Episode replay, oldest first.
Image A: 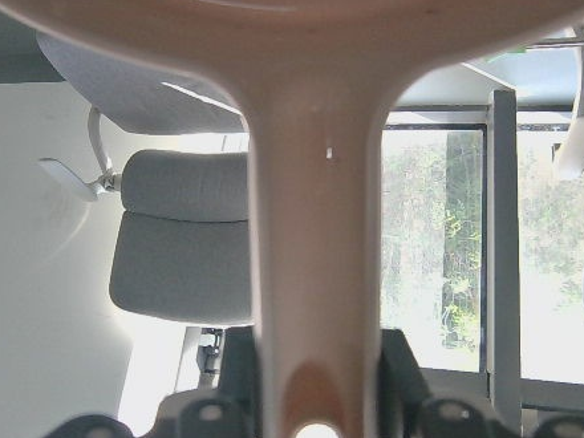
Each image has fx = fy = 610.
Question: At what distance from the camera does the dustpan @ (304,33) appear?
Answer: 14.7 cm

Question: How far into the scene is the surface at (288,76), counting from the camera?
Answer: 13.6 cm

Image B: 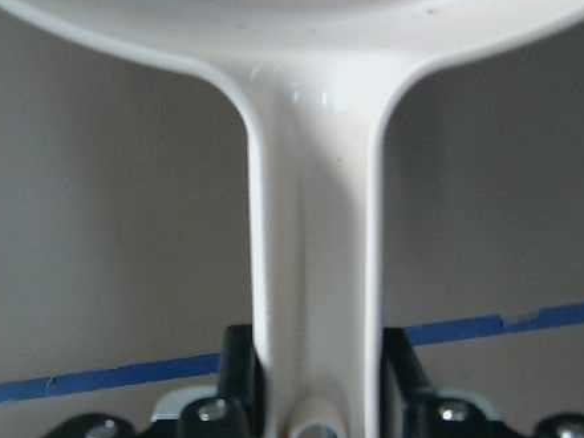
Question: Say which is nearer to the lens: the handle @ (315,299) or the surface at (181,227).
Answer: the handle @ (315,299)

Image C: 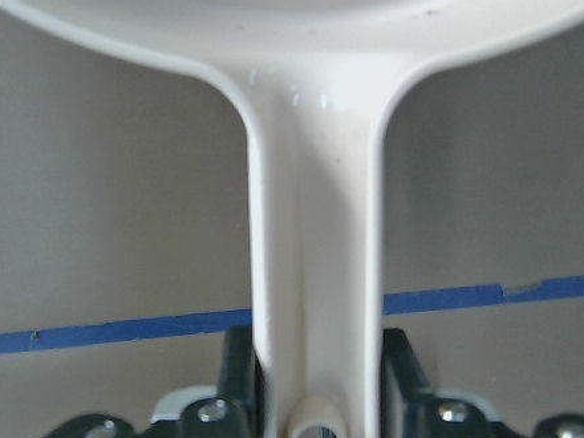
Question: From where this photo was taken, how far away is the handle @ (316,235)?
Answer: 14.7 cm

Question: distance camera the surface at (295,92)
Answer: 14.8 cm

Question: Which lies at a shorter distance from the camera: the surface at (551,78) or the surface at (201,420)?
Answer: the surface at (201,420)

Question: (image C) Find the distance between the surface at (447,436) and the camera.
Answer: 9.9 cm

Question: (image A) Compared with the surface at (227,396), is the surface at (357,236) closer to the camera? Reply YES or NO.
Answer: NO

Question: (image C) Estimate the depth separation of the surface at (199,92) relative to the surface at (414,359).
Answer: 8.3 cm

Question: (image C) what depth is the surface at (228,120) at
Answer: 22.1 cm

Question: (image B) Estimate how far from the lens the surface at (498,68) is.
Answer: 23.1 cm

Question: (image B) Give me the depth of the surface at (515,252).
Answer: 24.9 cm

